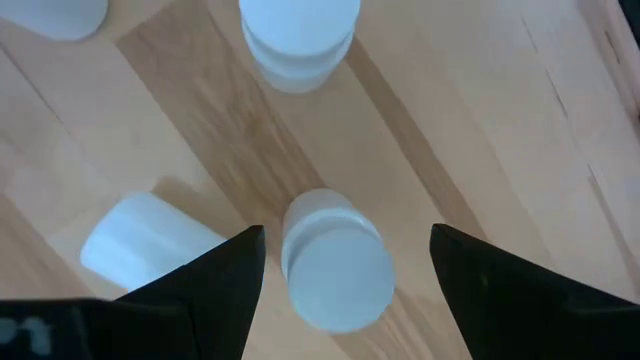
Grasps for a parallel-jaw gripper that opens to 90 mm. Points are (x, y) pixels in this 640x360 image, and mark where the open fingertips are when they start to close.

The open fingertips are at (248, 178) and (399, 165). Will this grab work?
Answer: No

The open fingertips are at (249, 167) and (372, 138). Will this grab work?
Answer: No

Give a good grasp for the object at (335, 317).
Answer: [[264, 273], [396, 224]]

